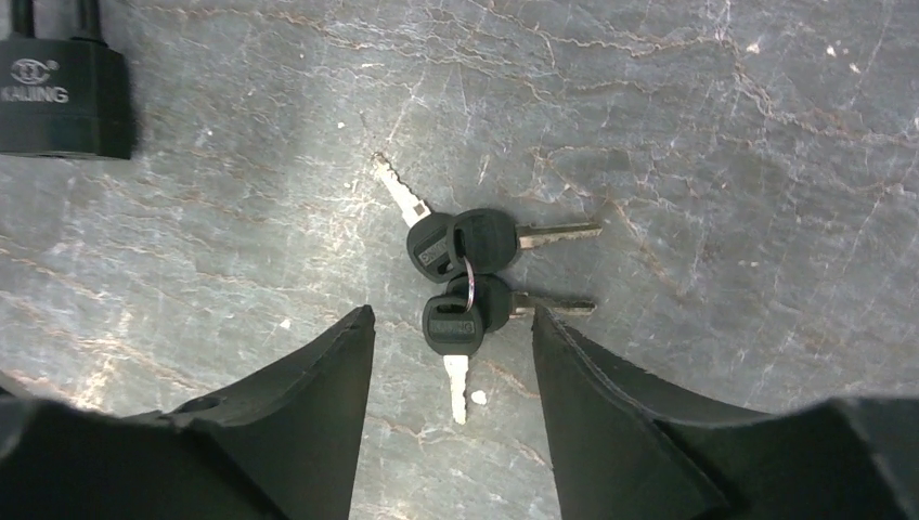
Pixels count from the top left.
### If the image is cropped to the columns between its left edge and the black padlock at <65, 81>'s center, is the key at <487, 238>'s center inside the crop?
No

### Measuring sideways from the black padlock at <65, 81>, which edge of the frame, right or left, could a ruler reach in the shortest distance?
Left

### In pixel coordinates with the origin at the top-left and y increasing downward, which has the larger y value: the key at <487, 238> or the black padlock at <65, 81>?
The key

